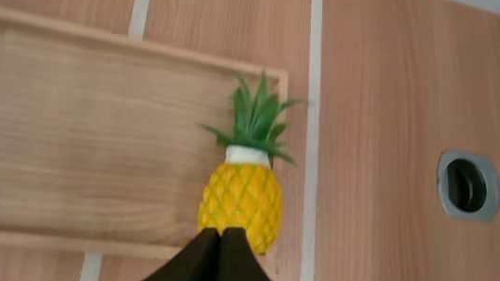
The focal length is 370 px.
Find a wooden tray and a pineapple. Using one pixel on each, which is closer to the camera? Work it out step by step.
Wooden tray: pixel (88, 155), depth ≈ 26.6 cm
Pineapple: pixel (241, 195), depth ≈ 23.4 cm
Comparison: 23.4 < 26.6
Closer to the camera: pineapple
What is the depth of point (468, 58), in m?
0.41
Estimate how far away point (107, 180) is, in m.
0.27
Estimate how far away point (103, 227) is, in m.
0.26
